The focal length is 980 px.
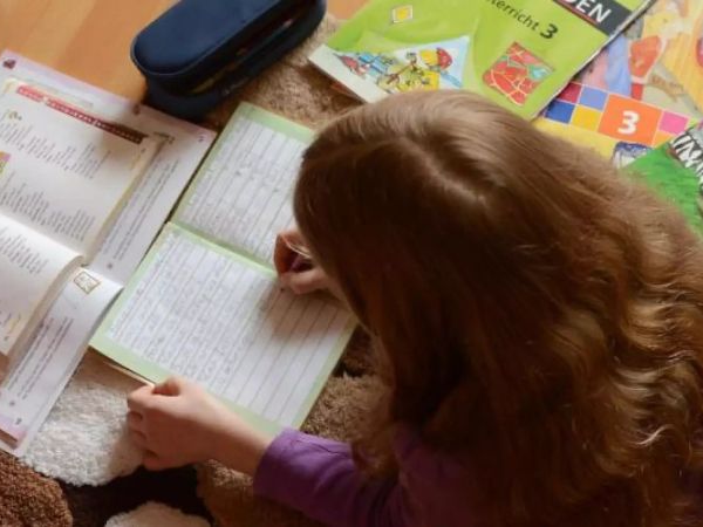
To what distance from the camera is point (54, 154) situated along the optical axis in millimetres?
904

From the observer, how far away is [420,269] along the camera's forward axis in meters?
0.49

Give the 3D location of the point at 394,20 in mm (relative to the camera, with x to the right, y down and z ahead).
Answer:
(40, -230, 928)

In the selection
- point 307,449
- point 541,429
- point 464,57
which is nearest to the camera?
point 541,429

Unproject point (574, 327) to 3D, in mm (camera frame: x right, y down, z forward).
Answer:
(117, 33, 513)

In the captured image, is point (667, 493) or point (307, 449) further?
point (307, 449)

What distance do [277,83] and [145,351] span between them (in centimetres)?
29

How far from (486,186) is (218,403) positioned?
40 centimetres

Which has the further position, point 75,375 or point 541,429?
point 75,375

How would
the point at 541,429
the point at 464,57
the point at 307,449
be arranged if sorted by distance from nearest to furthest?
the point at 541,429 < the point at 307,449 < the point at 464,57

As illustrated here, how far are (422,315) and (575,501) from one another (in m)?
0.16

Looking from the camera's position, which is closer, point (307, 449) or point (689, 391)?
point (689, 391)

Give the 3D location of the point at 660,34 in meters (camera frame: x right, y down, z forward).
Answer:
(0.28, -0.21, 0.91)

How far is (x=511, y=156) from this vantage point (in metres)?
0.49

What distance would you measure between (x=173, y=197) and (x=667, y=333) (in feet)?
1.59

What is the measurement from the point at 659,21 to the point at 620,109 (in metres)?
0.10

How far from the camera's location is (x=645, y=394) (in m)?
0.56

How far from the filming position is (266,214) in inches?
34.8

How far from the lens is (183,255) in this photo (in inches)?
34.3

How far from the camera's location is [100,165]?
2.95 ft

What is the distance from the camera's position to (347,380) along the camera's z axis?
2.73ft

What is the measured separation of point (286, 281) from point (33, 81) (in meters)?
0.33

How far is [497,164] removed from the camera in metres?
0.48
